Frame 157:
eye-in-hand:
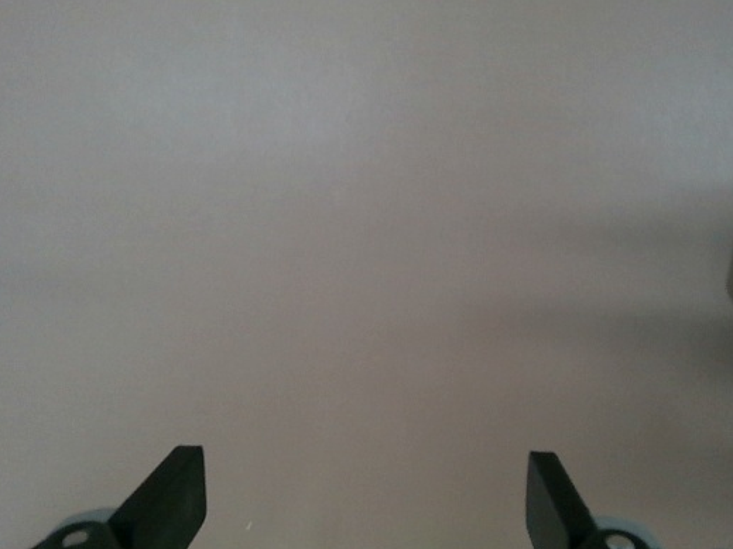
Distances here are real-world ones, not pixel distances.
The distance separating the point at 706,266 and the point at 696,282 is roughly 21 mm.
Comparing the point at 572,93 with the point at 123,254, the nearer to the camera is the point at 572,93.
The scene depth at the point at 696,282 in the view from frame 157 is 569 mm.
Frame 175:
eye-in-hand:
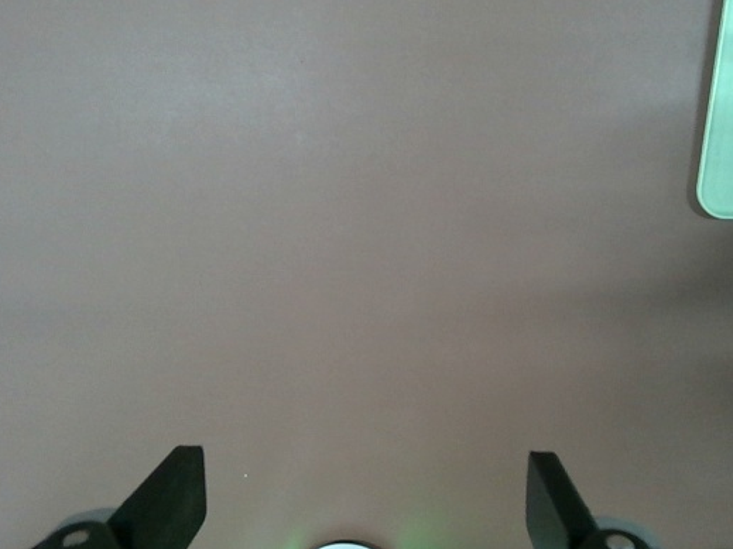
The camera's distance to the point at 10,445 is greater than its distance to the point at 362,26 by 151 mm.
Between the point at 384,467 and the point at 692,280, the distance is 431 mm.
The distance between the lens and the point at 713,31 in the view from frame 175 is 543 mm.
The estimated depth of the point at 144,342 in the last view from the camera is 677 mm.
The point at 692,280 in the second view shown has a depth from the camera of 601 mm.
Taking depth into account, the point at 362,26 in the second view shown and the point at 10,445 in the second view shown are 676 mm apart.
